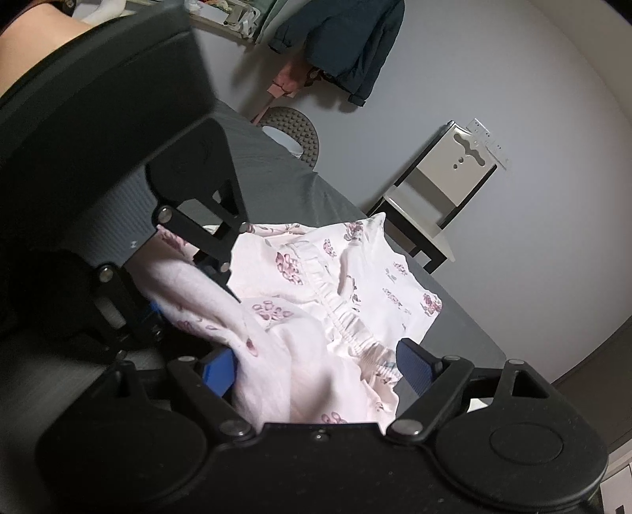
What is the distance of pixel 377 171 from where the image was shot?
5.211ft

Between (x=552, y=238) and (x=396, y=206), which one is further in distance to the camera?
(x=552, y=238)

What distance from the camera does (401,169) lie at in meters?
1.537

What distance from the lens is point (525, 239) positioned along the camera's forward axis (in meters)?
1.465

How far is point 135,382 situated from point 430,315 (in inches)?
18.71

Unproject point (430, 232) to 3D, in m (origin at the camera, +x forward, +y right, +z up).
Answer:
(1.279, 0.502, 0.187)

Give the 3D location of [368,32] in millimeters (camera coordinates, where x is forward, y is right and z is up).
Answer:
(1033, 222, 1144)

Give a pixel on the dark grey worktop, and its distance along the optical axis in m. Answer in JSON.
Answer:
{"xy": [292, 174], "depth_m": 0.523}

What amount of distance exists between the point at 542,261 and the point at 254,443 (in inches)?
79.10

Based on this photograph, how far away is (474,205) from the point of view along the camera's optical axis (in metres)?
1.492

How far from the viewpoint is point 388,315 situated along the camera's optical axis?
0.381 m

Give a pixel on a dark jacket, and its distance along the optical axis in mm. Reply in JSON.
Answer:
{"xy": [348, 43], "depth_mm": 1034}

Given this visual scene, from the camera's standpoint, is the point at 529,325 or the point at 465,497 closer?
the point at 465,497

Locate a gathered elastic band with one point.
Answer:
(339, 304)

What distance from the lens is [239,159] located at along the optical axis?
1.445 ft

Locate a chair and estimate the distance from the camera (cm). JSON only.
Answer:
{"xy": [442, 189], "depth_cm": 143.3}

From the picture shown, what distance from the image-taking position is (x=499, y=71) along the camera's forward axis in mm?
1118

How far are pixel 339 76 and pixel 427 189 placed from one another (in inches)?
30.38

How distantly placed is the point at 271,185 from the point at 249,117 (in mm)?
1509

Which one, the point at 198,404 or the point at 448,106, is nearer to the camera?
the point at 198,404

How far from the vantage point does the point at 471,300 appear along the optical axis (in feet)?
5.681
